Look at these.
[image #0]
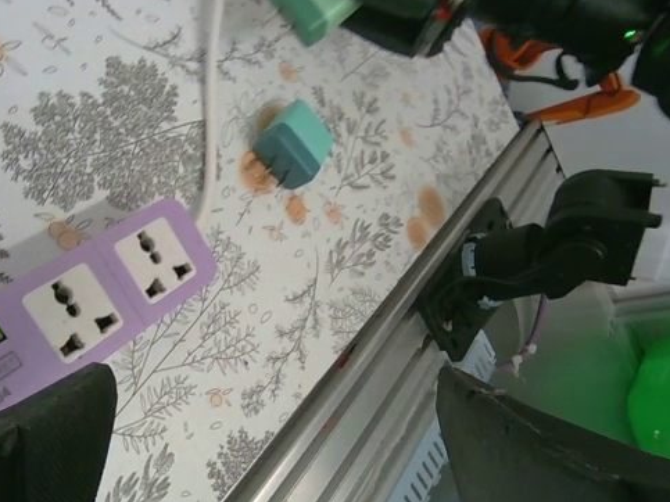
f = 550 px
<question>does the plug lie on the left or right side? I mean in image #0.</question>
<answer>left</answer>
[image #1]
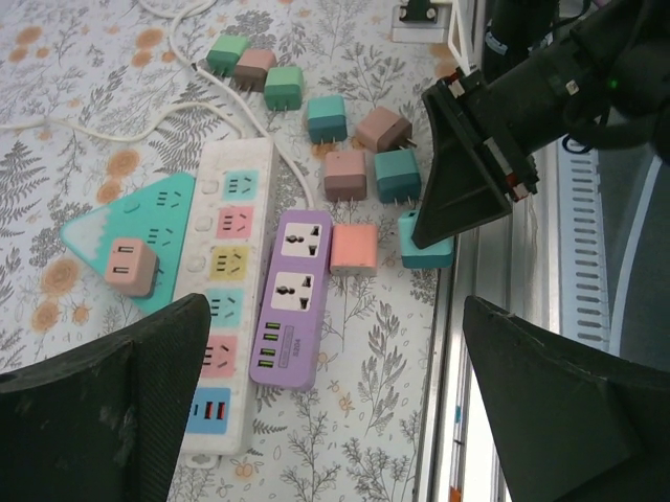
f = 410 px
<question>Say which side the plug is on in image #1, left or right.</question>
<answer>left</answer>
